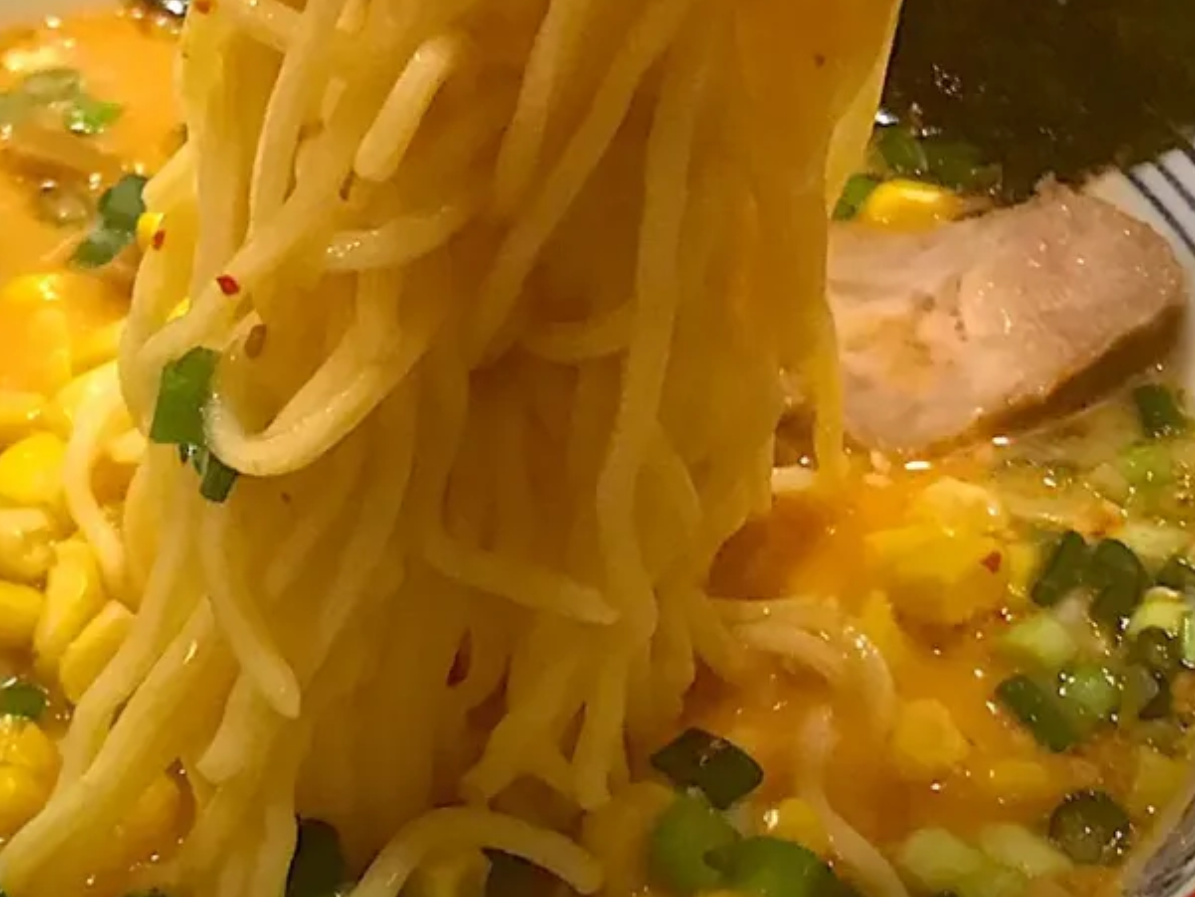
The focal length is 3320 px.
Of the surface at (1096,756) and the surface at (997,114), the more remote from the camera is the surface at (997,114).
The camera sees the chashu pork slice at (989,313) at a depth of 364 mm.
Measured from the camera, the farther of the surface at (1194,211) and the surface at (181,559) is the surface at (1194,211).
Straight-line distance, the surface at (181,559) to the chashu pork slice at (989,313): 104 mm.
